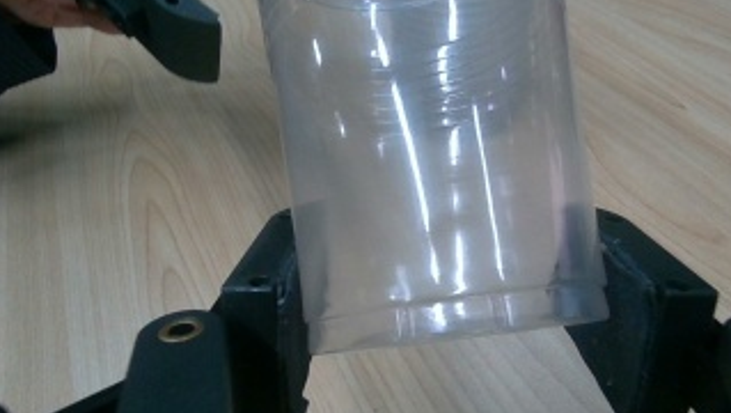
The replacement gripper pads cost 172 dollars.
Q1. Along the viewing direction, how far away is point (x=651, y=170)? Roughly is fine.
A1. 24 centimeters.

Q2. The cup at (x=429, y=141) is less than 11 centimeters from camera, true? True or false?
A2. True.

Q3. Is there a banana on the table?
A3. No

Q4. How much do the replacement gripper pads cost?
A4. 172 dollars

Q5. What's the depth of point (x=5, y=285) in this frame? Roughly is fine.
A5. 24 centimeters.

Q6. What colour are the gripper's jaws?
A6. Black

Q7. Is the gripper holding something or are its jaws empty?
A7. The gripper is holding something between its jaws.

